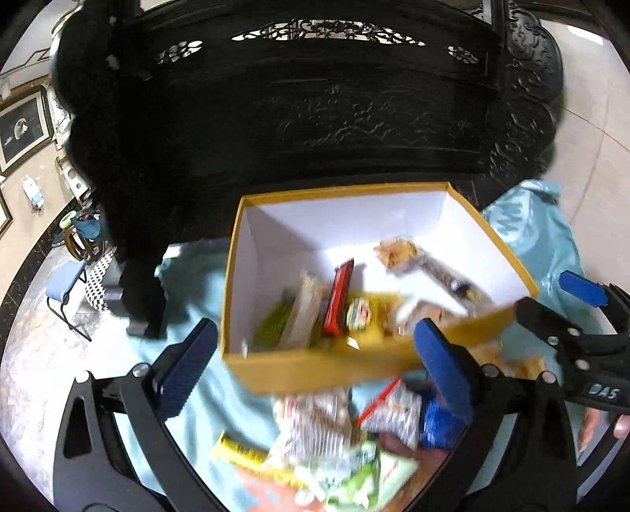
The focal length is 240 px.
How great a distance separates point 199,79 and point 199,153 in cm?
11.6

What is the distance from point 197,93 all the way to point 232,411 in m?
0.407

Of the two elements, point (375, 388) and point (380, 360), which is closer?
point (380, 360)

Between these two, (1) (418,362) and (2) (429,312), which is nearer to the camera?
(1) (418,362)

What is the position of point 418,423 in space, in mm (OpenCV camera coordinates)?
(98, 164, 170)

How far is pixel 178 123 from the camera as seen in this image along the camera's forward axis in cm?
27.6

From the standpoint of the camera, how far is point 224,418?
0.208m

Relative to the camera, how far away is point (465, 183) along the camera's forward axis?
407 mm

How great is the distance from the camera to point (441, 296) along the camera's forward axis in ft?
1.067

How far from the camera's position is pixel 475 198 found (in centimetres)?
40.6

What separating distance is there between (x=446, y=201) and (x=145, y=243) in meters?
0.472

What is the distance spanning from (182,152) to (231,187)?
100mm

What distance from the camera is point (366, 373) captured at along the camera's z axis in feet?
0.667

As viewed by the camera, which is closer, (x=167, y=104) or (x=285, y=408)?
(x=285, y=408)

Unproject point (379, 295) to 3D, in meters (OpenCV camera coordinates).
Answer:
(0.085, 0.061, 0.309)

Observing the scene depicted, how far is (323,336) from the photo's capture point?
271mm

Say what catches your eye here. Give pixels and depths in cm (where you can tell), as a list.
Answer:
- red bar [338, 299]: 30.3 cm
- rice bar [303, 310]: 26.4 cm
- yellow box [354, 193]: 33.2 cm
- round cake packet [398, 250]: 35.4 cm
- green packet [273, 322]: 29.1 cm
- light blue cloth [543, 244]

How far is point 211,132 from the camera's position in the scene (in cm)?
29.9
